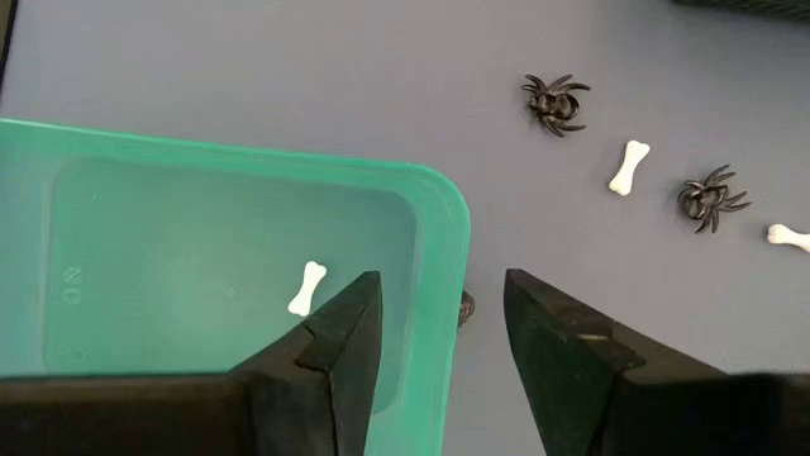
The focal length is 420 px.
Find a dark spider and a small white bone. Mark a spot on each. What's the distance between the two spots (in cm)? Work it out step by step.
Dark spider: pixel (552, 103), depth: about 18.6 cm
Small white bone: pixel (637, 151), depth: about 18.8 cm
Offset across the image: about 4.5 cm
Depth offset = 18.8 - 18.6 = 0.2 cm
Distance = sqrt(offset across the image^2 + depth offset^2) = sqrt(4.5^2 + 0.2^2) = 4.5 cm
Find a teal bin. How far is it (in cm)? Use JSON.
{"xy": [165, 232], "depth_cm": 18.8}
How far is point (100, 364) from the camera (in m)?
0.190
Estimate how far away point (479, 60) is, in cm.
18.6
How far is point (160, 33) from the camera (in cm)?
18.3
